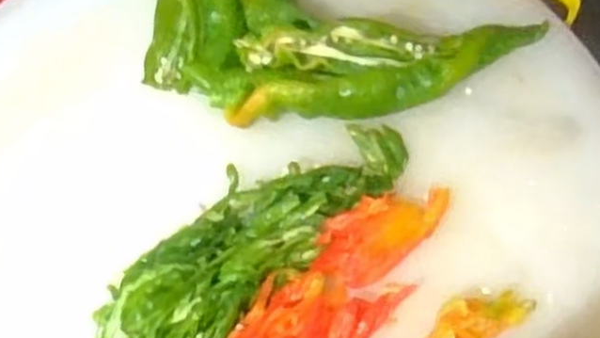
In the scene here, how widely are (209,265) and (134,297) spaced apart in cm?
3.8

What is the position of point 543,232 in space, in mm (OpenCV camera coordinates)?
(127, 33, 387)

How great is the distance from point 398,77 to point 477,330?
133mm

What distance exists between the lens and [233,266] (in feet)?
1.227

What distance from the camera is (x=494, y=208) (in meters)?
0.394

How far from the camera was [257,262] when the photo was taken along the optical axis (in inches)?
14.68

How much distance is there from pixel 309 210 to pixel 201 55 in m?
0.107

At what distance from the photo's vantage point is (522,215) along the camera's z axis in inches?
15.39

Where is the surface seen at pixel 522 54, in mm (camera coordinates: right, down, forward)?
(124, -64, 410)

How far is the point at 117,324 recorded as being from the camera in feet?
1.229

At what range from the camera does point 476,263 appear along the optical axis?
38.7cm

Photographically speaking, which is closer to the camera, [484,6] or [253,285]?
[253,285]

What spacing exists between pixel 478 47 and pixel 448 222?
9.4 cm

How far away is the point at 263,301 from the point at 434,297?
0.087 m

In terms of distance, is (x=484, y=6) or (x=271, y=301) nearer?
(x=271, y=301)

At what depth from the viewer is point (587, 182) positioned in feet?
1.274

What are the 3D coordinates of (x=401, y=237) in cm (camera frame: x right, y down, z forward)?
(5.2, 3.5, 38.3)

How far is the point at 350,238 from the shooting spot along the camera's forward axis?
382 mm

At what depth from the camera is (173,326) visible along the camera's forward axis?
1.218ft

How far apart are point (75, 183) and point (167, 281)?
0.105 m
